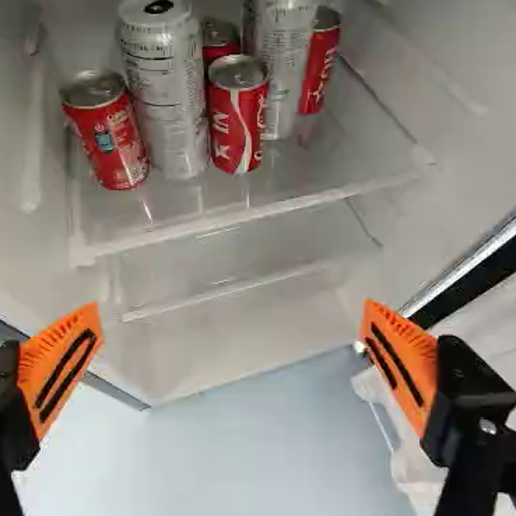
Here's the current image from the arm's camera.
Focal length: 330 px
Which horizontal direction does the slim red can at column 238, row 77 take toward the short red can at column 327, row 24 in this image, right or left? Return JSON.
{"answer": "right"}
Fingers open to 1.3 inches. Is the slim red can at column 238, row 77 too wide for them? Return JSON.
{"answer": true}
